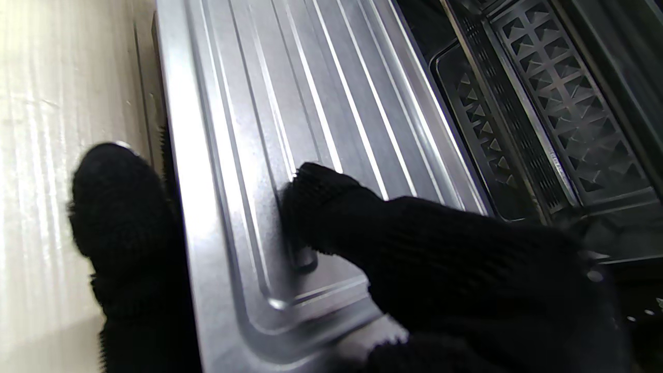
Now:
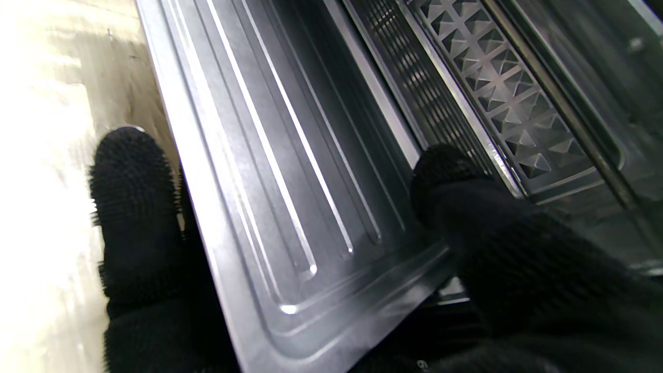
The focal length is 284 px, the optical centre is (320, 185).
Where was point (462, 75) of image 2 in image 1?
[535, 94]
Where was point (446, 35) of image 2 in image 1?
[524, 56]
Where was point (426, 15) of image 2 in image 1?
[507, 36]
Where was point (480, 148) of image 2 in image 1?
[545, 160]
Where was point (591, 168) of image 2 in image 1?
[647, 187]
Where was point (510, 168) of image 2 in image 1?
[571, 180]
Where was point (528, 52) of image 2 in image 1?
[602, 79]
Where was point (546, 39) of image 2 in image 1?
[620, 71]
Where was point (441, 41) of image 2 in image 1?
[519, 61]
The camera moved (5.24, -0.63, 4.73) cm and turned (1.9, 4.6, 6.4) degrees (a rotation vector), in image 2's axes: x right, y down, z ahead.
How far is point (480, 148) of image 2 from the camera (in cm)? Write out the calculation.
Match in image 1: (545, 160)
Lens distortion: small
Without the rotation = (545, 160) rotated by (-1.9, -4.6, -6.4) degrees = (506, 148)
Shift in x = 506 - 480 = 26 px
Pixels from centre = 506 - 320 = 186 px
Depth = (focal length * move right - pixels from centre * move ahead) / shift = (284 * 5.24 - 186 * 4.73) / 26 = (1488.16 - 879.78) / 26 = 608.38 / 26 = 23.4 cm
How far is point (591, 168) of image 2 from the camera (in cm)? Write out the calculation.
Match in image 1: (647, 187)
Lens distortion: too large to triangulate
Depth by eye: about 18.7 cm
